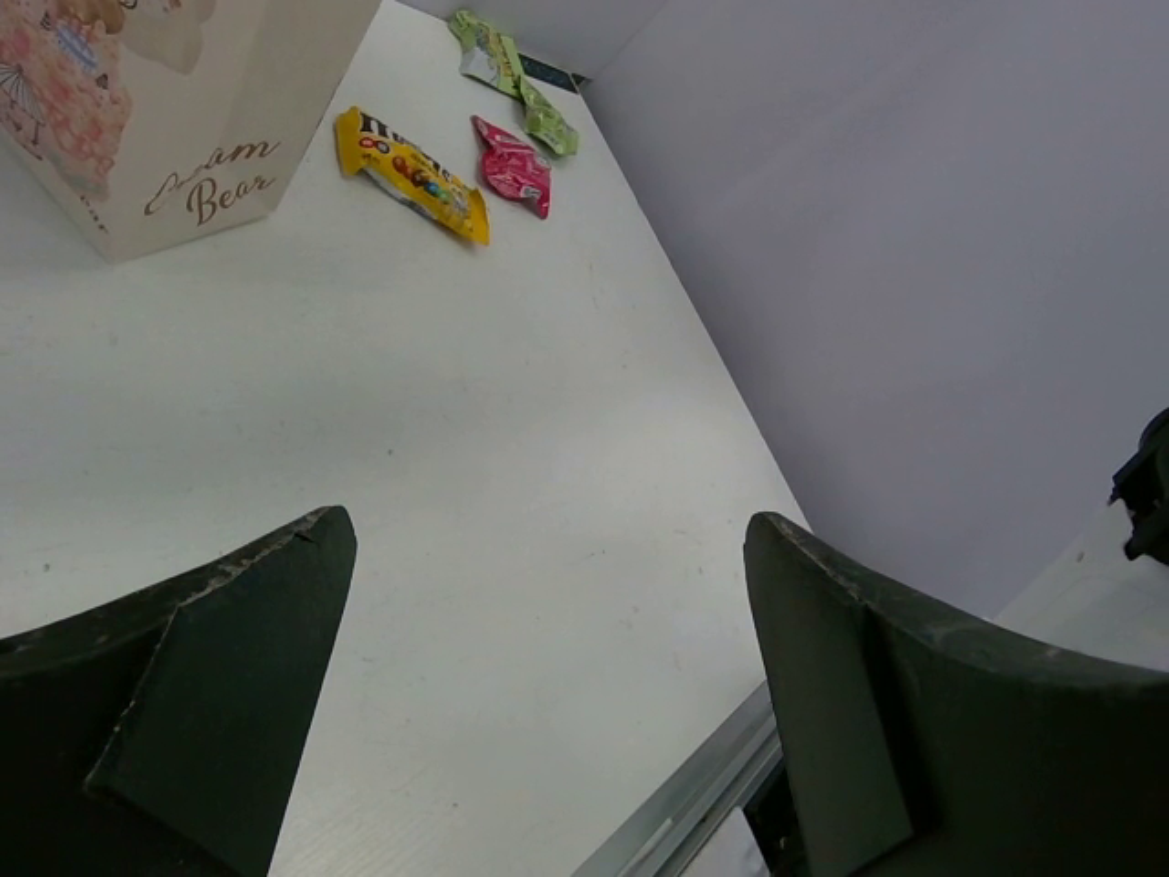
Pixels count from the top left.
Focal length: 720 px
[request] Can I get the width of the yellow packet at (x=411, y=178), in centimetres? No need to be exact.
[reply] ~4 cm.
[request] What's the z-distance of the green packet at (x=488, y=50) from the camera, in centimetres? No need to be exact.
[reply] ~73 cm.
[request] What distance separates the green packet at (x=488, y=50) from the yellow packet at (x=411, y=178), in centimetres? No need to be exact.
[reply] ~28 cm.
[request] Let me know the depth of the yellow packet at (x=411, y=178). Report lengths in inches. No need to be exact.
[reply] ~21 in.
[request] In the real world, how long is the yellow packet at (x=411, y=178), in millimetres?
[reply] ~131 mm.
